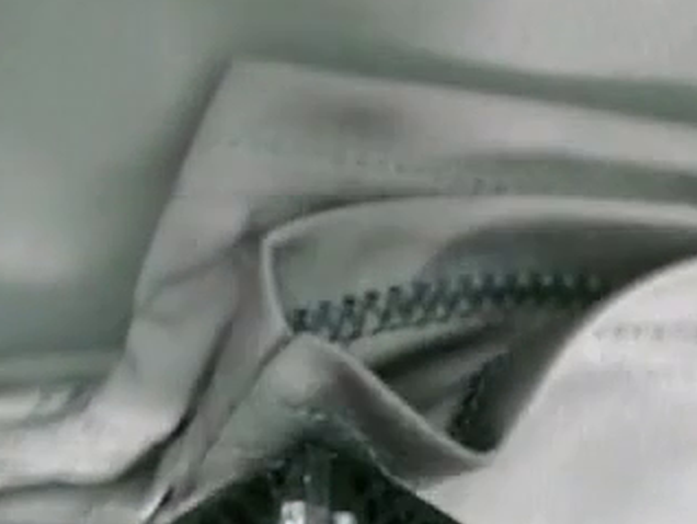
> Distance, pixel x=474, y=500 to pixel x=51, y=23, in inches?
That's roughly 3.5 inches.
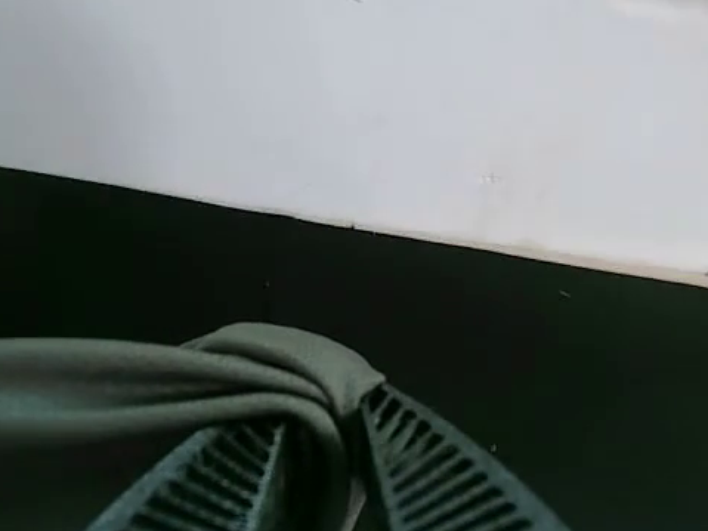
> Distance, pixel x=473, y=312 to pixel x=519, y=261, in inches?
That's roughly 2.6 inches.
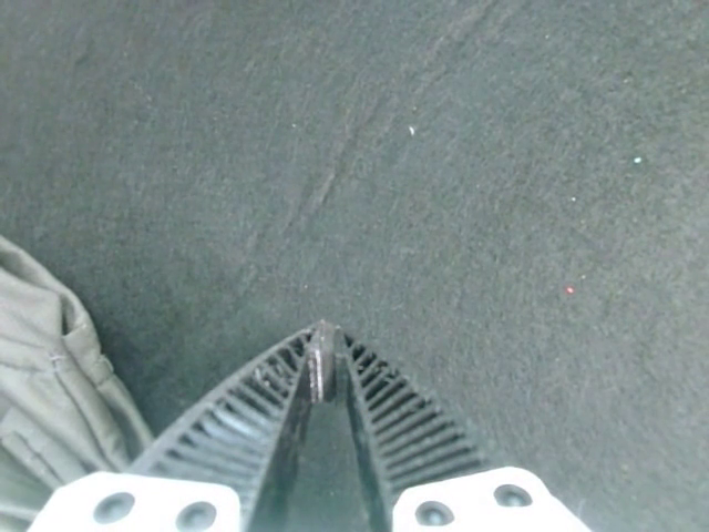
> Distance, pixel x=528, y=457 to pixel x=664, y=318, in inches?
That's roughly 2.1 inches.
